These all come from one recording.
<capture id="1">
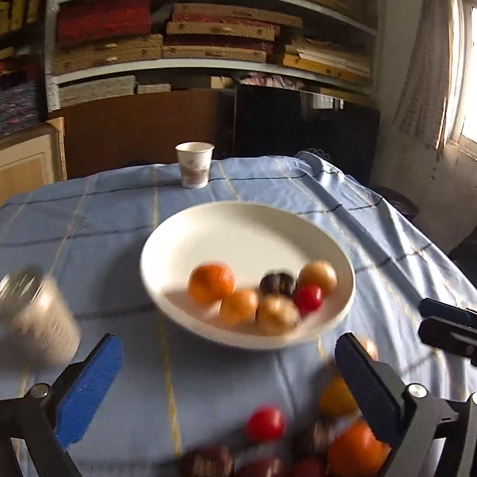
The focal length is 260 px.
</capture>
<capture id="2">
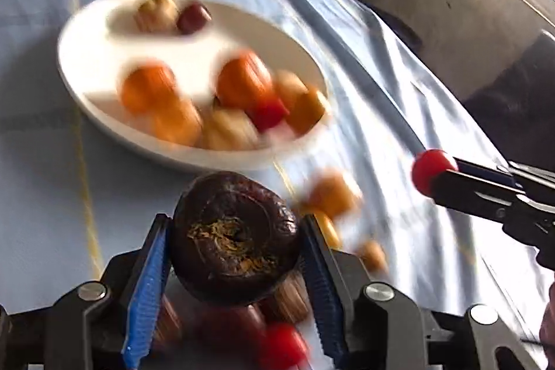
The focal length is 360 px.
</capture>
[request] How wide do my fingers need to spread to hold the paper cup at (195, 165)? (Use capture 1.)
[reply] My estimate is 6.5 cm.
